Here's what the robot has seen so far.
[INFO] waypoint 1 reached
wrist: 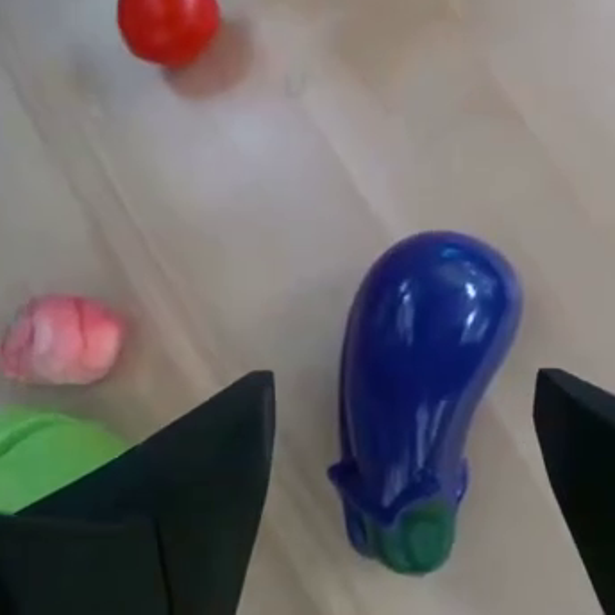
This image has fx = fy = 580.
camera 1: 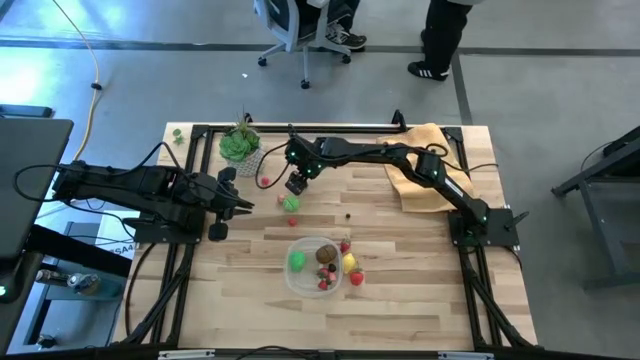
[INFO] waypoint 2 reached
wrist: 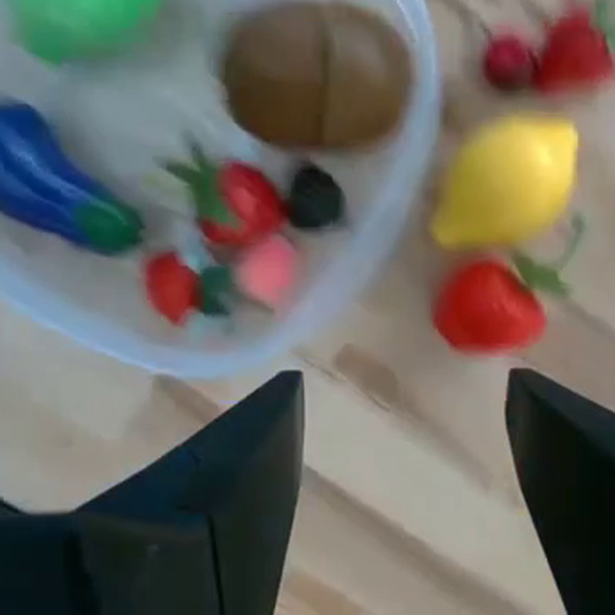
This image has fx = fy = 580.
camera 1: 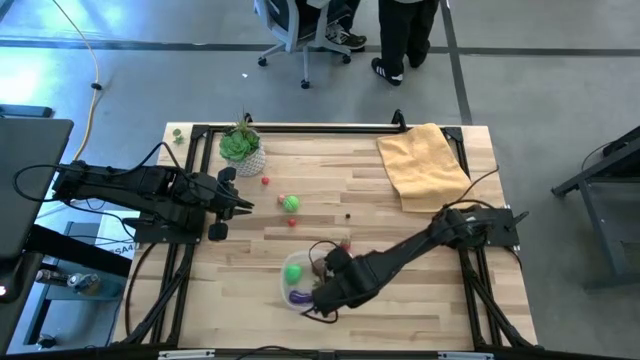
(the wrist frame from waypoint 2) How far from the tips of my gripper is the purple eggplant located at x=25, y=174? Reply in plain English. The gap is 0.174 m.
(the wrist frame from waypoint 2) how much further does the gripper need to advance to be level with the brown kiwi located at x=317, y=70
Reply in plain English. 0.102 m.
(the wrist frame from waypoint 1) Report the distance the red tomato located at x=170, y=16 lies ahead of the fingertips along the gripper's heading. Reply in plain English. Roughly 0.064 m.
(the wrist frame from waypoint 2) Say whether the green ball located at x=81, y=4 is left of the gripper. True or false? true
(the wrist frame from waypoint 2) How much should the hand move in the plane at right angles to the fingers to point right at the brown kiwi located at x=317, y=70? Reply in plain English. 0.023 m to the left and 0.058 m up.
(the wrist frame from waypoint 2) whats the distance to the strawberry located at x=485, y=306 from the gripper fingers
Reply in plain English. Approximately 0.115 m.
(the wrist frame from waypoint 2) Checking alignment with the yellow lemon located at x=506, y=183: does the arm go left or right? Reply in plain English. Right, judging by the image.
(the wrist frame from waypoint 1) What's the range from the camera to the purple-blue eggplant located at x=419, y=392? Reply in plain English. It's about 0.114 m away.
